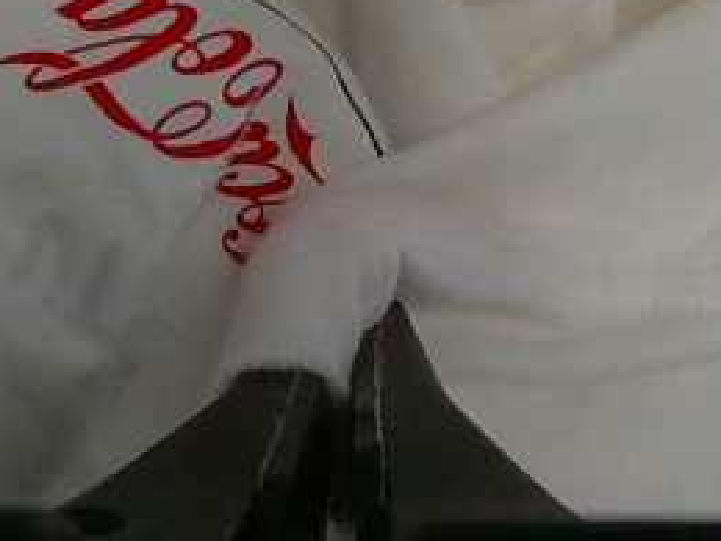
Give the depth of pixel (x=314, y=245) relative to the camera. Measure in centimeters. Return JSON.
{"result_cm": 14.7}
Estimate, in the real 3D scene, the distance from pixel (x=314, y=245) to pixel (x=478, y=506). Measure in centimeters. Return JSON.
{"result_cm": 7.1}
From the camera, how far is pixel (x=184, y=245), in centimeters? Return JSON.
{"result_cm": 16.0}
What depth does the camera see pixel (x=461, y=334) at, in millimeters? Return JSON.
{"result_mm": 170}
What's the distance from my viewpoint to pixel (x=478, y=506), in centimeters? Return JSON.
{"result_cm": 8.1}
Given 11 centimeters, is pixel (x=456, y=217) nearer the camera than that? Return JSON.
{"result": false}
